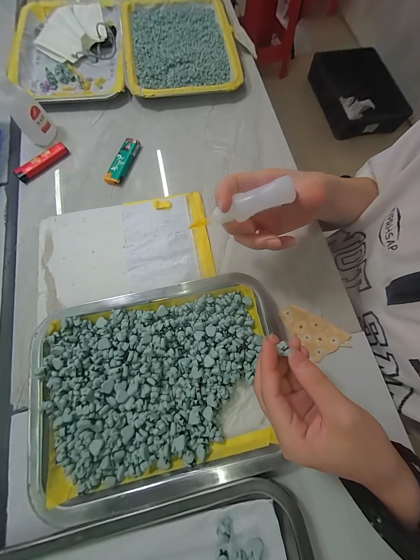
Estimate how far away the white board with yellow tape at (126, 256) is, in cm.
27.7
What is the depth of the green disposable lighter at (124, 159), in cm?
31.3
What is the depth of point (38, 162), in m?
0.30
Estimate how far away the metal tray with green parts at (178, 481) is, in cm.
22.2
